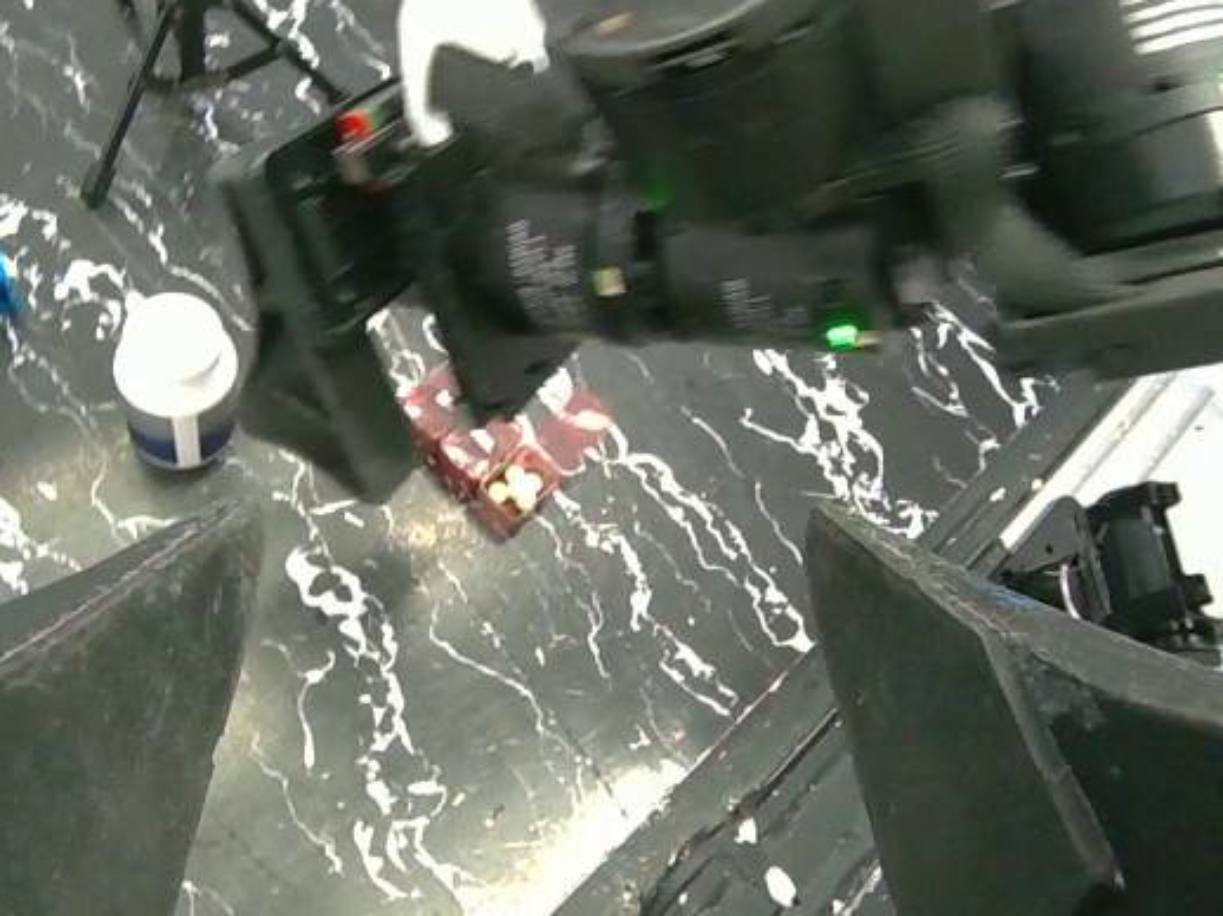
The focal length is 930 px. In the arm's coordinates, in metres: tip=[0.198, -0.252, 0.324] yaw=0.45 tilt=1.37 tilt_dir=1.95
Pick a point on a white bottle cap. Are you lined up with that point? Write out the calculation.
White bottle cap: at (175, 369)
Going straight down, the gripper lands at: (321, 763)
Error right in the image: about -0.084 m
Error up in the image: about 0.137 m
Image right, in the arm's axes = (cos(yaw), sin(yaw)) = (cos(0.45), sin(0.45)) = (0.900, 0.435)
Image up, in the arm's axes = (-sin(yaw), cos(yaw)) = (-0.435, 0.900)
Move = error right * image right + error up * image up = -0.084 * (0.900, 0.435) + 0.137 * (-0.435, 0.900) = (-0.135, 0.087) m
Goal = tip + move = (0.198, -0.252) + (-0.135, 0.087) = (0.063, -0.165) m
Length of the move = sqrt((-0.135)^2 + 0.087^2) = 0.161 m
Lined up (within 0.02 m)? 0.161 >= 0.02, so no
